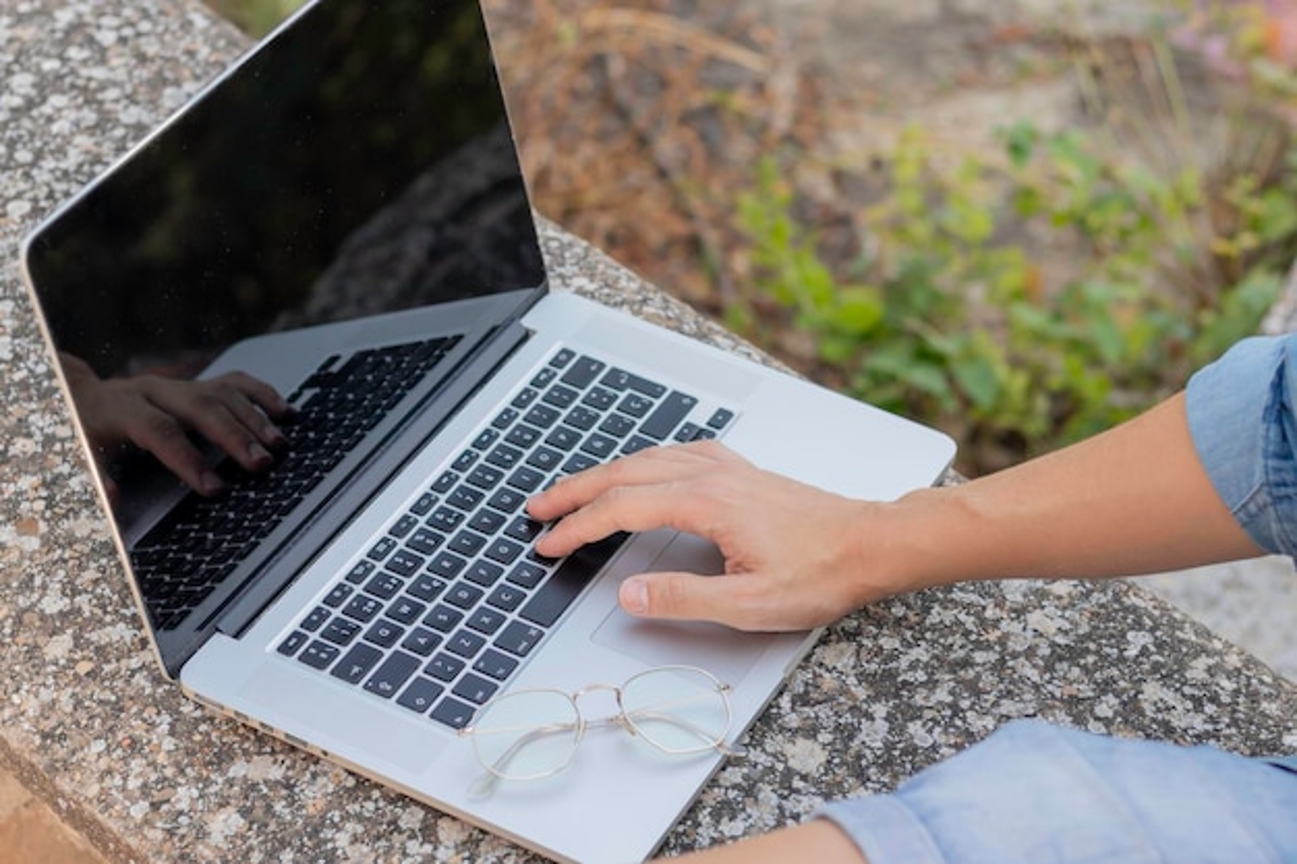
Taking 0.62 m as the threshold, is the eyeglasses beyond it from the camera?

Yes

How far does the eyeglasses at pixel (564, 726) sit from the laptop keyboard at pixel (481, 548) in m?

0.13

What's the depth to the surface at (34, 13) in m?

1.61

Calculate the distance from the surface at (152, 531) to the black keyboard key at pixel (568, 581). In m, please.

0.21

